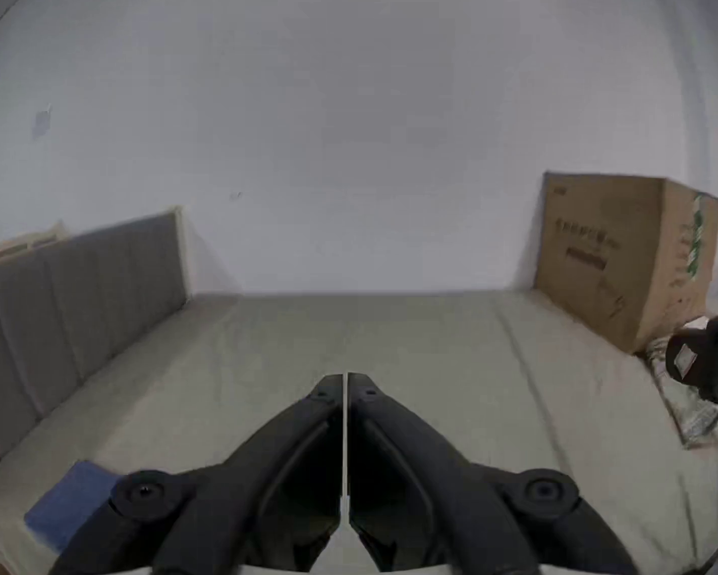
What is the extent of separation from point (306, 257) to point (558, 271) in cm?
100.2

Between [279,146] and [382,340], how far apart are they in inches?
29.97

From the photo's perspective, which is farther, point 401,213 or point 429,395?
point 401,213

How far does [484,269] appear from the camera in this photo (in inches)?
44.03

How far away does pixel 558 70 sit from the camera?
81.3 cm

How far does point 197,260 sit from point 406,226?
0.86m

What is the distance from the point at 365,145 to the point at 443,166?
0.994 ft

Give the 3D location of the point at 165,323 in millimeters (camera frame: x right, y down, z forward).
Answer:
(-662, 138, 839)

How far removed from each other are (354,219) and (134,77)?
3.959ft

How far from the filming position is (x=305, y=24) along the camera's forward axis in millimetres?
760

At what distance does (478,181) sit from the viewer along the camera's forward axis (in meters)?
1.00

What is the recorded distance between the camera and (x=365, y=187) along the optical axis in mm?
999

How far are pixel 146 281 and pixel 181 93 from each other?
0.76 m

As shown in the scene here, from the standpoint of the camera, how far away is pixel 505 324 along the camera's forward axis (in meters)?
0.84

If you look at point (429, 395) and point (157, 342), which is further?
point (157, 342)

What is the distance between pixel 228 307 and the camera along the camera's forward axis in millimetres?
979

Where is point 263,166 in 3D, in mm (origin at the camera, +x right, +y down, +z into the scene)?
(-353, -443, 955)

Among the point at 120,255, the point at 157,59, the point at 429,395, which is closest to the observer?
the point at 429,395

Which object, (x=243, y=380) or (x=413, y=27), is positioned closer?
(x=243, y=380)

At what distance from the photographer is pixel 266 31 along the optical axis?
76.0 centimetres

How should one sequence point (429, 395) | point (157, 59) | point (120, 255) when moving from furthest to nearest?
point (157, 59), point (120, 255), point (429, 395)

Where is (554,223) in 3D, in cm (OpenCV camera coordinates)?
(79.6, -23.7, 97.5)

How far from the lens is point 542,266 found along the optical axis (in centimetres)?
108.4
